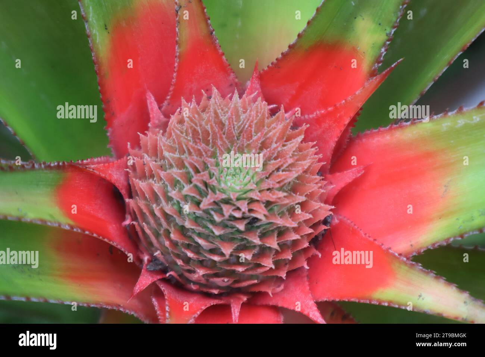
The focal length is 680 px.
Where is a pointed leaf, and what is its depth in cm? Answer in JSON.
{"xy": [337, 120], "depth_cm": 25.3}
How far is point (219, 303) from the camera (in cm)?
24.5
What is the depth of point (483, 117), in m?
0.255
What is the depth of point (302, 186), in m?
0.240
